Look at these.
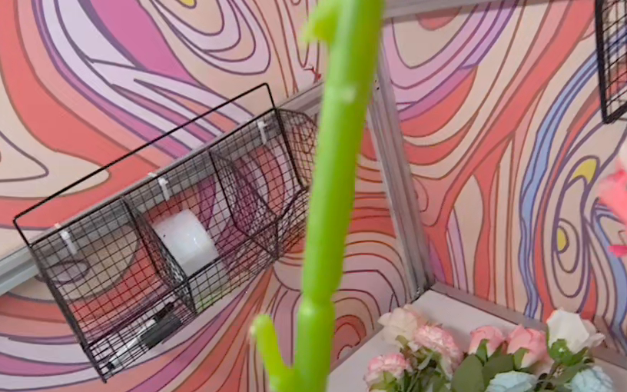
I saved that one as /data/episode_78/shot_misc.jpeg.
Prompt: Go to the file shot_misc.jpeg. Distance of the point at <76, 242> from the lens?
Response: It's roughly 23.4 inches from the lens.

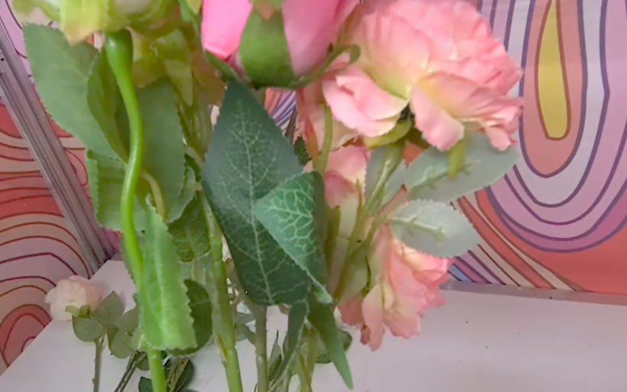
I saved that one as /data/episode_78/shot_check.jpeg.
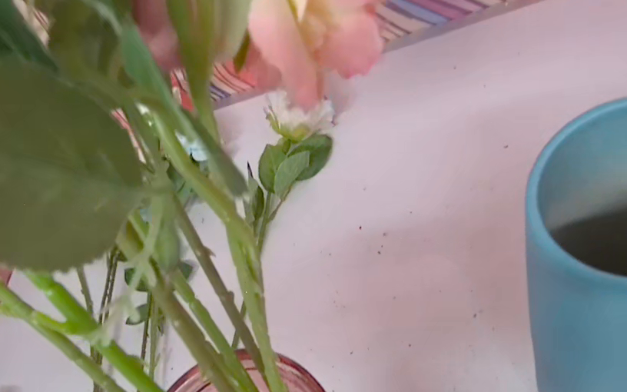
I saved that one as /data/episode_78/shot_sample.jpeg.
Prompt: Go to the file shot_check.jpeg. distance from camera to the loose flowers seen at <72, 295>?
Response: About 29.2 inches from the camera.

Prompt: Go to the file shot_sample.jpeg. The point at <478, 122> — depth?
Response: Estimated at 19.5 inches.

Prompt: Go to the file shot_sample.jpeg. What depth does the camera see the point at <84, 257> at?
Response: The point at <84, 257> sits about 3.5 inches away.

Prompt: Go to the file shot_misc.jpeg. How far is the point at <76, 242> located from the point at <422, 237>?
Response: Around 22.7 inches.

